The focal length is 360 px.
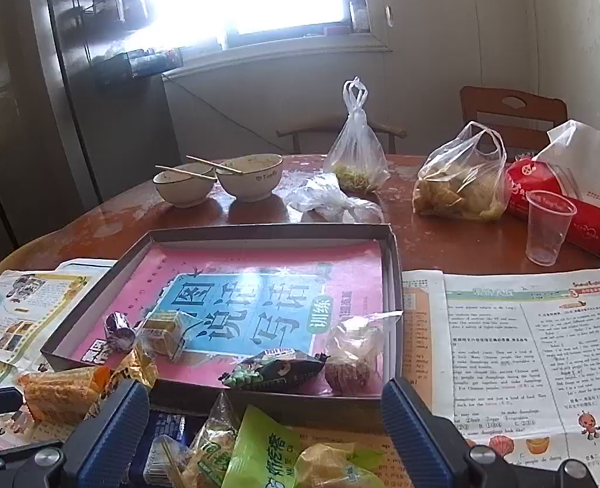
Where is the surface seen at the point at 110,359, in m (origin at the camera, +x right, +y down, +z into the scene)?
(-0.171, 0.101, 0.277)

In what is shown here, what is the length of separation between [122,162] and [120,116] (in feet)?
0.55

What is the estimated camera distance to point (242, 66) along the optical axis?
1287 millimetres

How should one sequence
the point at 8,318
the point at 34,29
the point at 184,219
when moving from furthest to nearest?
the point at 34,29 → the point at 184,219 → the point at 8,318

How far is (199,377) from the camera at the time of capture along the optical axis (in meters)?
0.26

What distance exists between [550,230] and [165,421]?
1.399 ft

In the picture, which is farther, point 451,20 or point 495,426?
point 451,20

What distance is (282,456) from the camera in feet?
0.63

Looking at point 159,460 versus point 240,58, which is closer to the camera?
point 159,460

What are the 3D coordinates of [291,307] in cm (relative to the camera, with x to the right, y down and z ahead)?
(-0.7, 5.8, 32.2)

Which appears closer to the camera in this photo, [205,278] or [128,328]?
[128,328]

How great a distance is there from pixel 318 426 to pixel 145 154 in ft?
4.12

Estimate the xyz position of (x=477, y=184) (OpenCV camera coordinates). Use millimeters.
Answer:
(243, -87, 443)

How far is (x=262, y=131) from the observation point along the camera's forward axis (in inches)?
55.69

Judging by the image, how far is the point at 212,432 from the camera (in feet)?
0.58

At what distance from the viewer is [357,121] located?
546mm

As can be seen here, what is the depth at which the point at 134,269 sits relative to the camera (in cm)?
39.4

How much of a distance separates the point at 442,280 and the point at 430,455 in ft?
0.95

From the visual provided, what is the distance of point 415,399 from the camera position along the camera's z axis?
100 millimetres

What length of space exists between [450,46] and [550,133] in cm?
93.9

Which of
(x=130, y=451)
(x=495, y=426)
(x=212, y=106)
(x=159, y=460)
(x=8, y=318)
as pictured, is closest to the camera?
(x=130, y=451)

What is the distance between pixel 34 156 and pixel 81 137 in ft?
0.57

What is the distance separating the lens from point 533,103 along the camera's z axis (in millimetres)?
980
